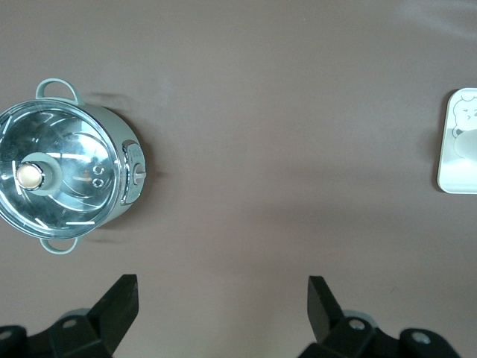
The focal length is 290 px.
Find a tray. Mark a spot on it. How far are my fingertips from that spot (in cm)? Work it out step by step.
Where the fingertips would meet: at (222, 291), depth ≈ 16.4 cm
Tray: at (447, 174), depth ≈ 62.1 cm
Ahead = object depth - fingertip depth = 62.1 - 16.4 = 45.7 cm
Right of the fingertips ≈ 45.9 cm
Down from the fingertips ≈ -7.8 cm
Distance = √(ahead² + right² + down²) = √(45.7² + 45.9² + (-7.8)²) = 65.2 cm
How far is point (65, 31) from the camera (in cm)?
57.9
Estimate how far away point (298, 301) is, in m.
0.672
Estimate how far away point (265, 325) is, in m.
0.681
